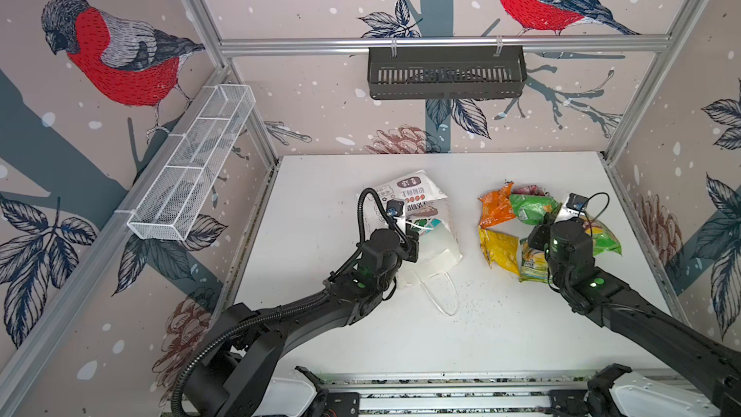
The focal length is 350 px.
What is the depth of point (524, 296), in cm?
89.9
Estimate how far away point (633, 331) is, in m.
0.53
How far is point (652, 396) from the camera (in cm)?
56.3
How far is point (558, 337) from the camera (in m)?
0.84
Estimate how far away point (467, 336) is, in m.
0.85
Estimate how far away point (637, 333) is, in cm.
52.9
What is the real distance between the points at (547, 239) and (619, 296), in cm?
17.6
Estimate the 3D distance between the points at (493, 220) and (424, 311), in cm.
31.9
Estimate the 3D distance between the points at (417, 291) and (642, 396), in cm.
50.7
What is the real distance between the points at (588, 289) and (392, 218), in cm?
37.3
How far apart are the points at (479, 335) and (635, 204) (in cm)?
68.2
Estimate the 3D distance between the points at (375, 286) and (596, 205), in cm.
77.4
